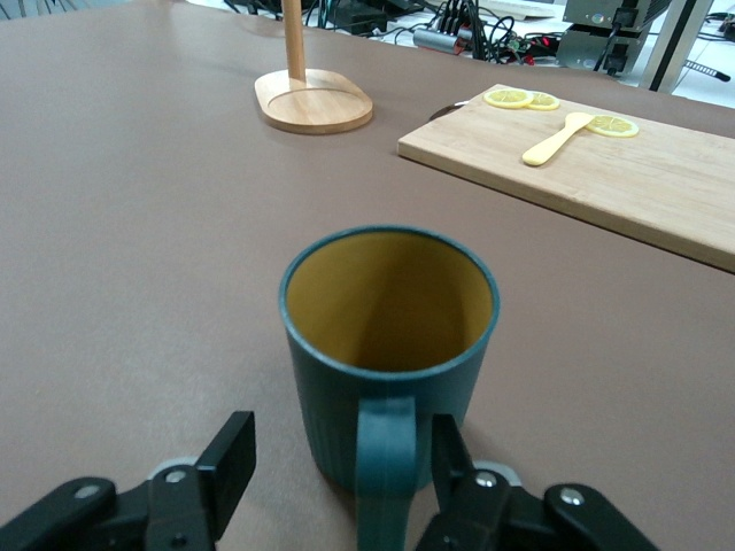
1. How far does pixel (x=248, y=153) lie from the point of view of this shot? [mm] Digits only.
466
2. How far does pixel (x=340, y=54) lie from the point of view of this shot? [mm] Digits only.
766
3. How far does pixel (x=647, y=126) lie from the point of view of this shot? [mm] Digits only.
498
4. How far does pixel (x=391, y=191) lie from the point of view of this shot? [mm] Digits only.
410
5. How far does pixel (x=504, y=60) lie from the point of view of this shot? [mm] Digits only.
782
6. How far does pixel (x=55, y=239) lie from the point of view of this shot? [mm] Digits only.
347
